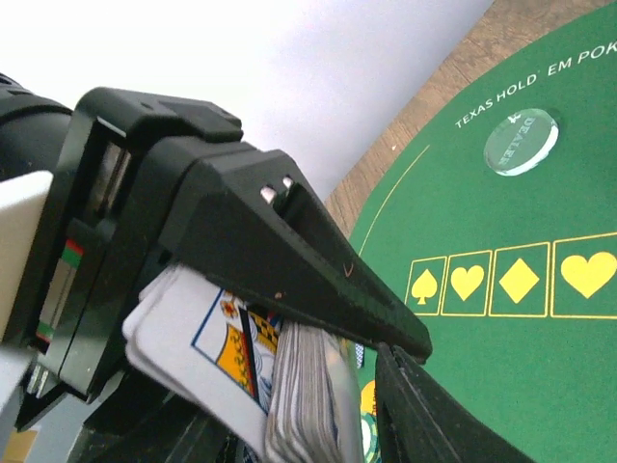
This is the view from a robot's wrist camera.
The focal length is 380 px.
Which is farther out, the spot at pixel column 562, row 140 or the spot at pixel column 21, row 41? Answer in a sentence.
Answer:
Of the spot at pixel column 562, row 140 and the spot at pixel column 21, row 41, the camera is farther from the spot at pixel column 21, row 41.
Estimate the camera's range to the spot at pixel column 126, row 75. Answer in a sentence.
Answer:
The camera's distance to the spot at pixel column 126, row 75 comes out to 53.1 cm.
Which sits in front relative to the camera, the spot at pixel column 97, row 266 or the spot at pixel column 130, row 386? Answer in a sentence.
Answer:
Of the two, the spot at pixel column 97, row 266 and the spot at pixel column 130, row 386, the one nearest the camera is the spot at pixel column 97, row 266.
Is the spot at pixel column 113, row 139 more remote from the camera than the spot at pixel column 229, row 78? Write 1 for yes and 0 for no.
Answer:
0
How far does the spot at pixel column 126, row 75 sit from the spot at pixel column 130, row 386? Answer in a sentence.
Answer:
The distance of the spot at pixel column 130, row 386 from the spot at pixel column 126, row 75 is about 53.8 cm.
